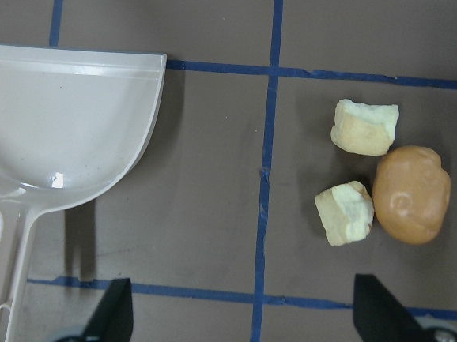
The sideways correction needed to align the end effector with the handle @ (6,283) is 19.0 cm to the left.
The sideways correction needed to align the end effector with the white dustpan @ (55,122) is 17.4 cm to the left.
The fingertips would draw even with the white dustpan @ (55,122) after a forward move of 22.3 cm.
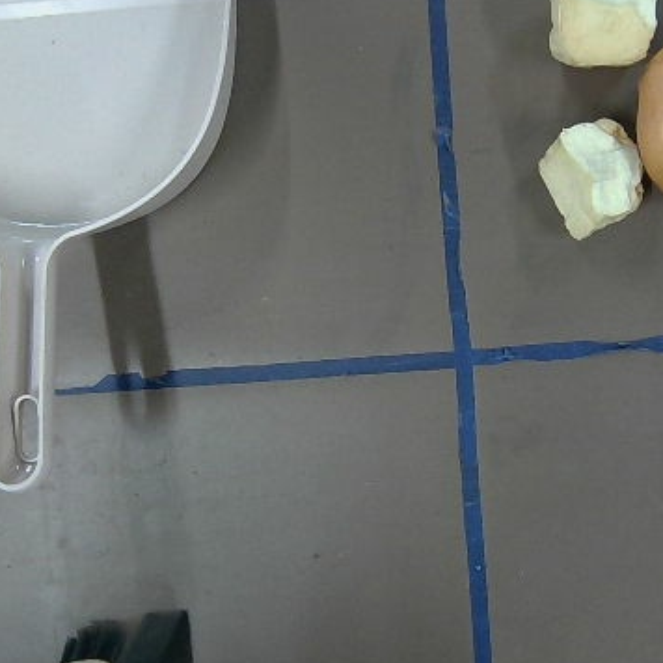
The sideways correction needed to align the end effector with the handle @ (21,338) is 20.6 cm to the left.
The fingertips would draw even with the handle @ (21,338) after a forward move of 30.3 cm.
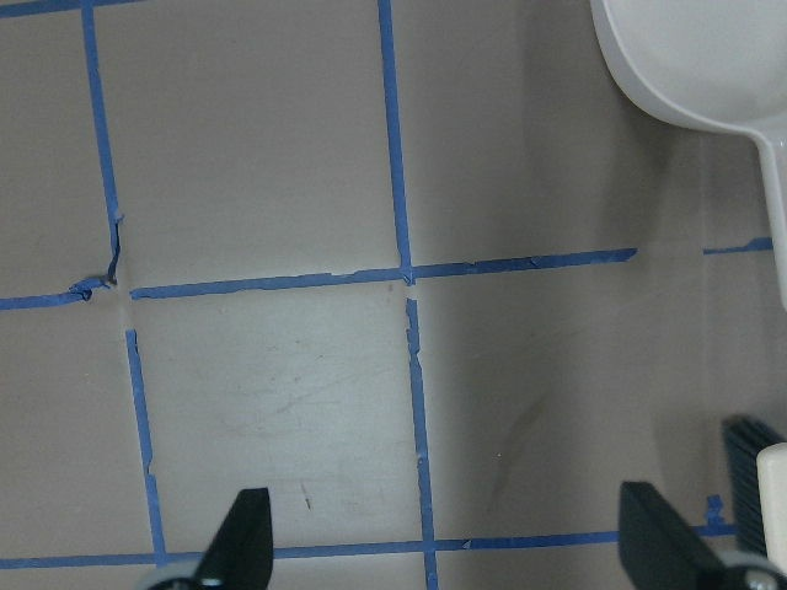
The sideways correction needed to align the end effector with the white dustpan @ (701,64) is 22.1 cm to the right.
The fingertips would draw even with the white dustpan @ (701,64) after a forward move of 29.5 cm.
